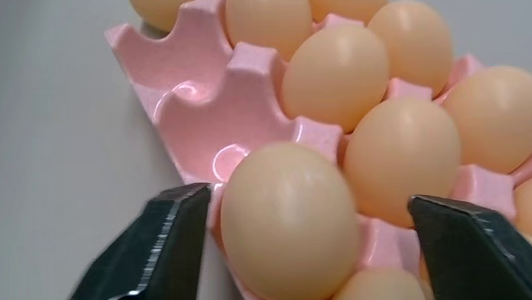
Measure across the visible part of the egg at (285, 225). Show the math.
True size ~ 3.7 cm
Edge pixels: (224, 244), (354, 205)
Apparent size = sqrt((354 - 224)**2 + (244 - 205)**2) = 136 px
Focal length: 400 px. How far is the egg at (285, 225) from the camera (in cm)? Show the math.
Depth = focal length * true size / apparent size = 400 * 3.7 / 136 = 10.9 cm
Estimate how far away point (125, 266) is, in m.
0.062
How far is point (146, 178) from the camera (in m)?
0.162
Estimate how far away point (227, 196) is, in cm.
11.0
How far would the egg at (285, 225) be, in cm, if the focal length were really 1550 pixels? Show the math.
Depth = focal length * true size / apparent size = 1550 * 3.7 / 136 = 42.2 cm
